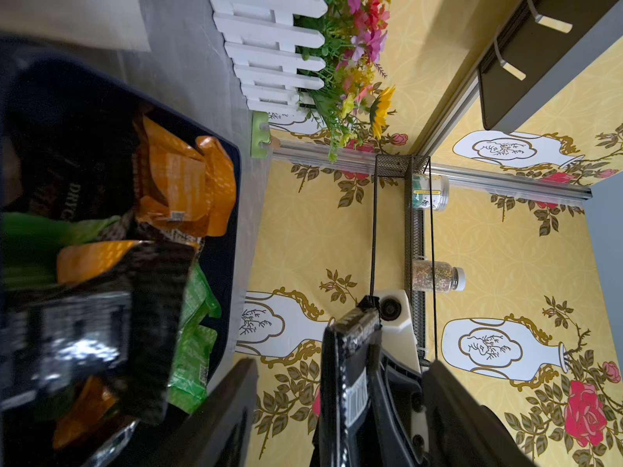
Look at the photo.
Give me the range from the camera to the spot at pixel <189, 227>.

Looks like 0.156 m.

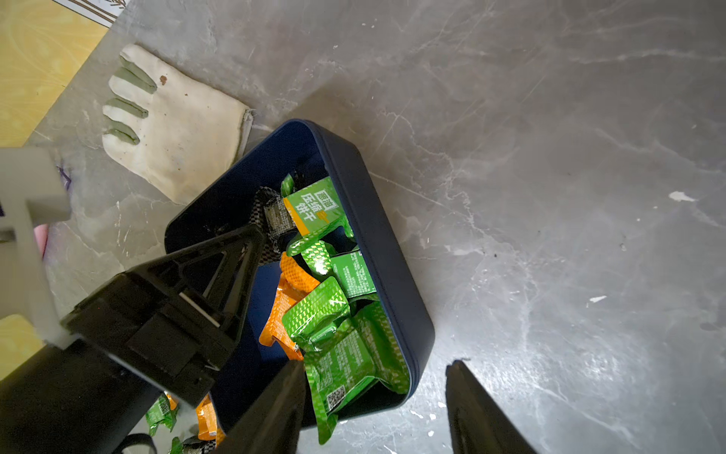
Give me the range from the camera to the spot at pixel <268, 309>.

Looks like 0.265 m.

